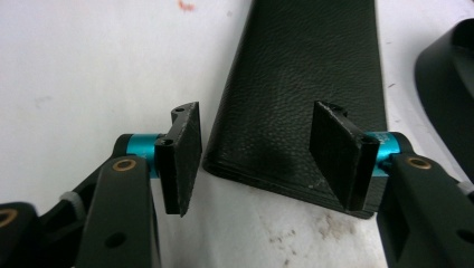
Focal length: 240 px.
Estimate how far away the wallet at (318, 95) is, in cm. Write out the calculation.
Physical span ≈ 9.2 cm
Opposite edges: (231, 70), (384, 114)
Apparent span = √((384 − 231)² + (114 − 70)²) = 159 px
Depth = focal length × physical span ÷ apparent span = 240 × 9.2 ÷ 159 = 13.9 cm
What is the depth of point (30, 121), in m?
0.106
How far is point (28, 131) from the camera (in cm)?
10.4
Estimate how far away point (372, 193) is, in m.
0.116
